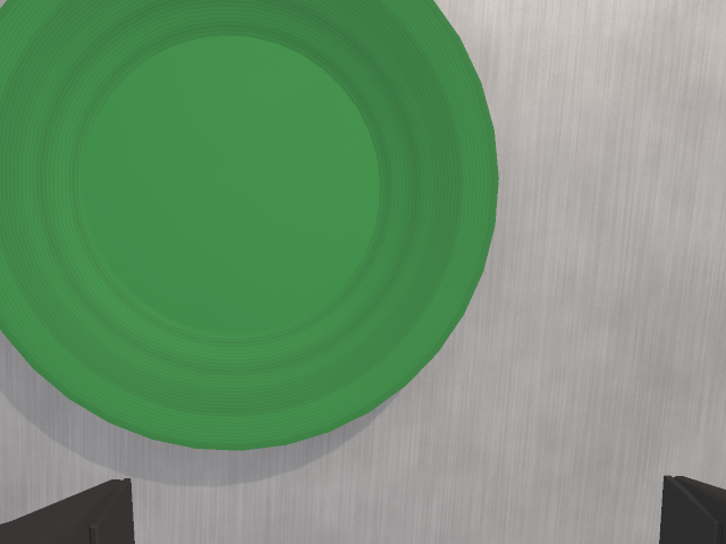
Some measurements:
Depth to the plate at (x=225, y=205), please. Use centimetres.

About 28 cm.

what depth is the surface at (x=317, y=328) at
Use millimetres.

About 289 mm.

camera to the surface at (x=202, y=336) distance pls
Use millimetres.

About 288 mm.

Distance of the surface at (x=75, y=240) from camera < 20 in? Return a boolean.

True

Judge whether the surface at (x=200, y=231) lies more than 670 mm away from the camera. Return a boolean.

False

